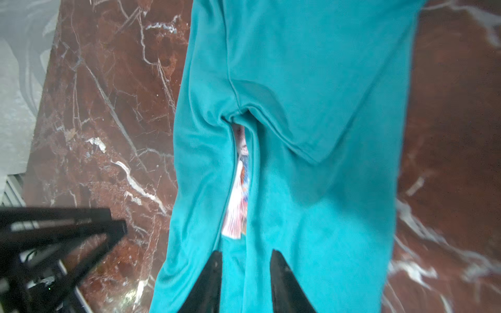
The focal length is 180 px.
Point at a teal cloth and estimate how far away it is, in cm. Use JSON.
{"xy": [296, 70], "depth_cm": 14.4}
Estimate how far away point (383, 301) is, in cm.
12.9
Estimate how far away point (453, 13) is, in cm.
11.3
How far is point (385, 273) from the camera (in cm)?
12.4
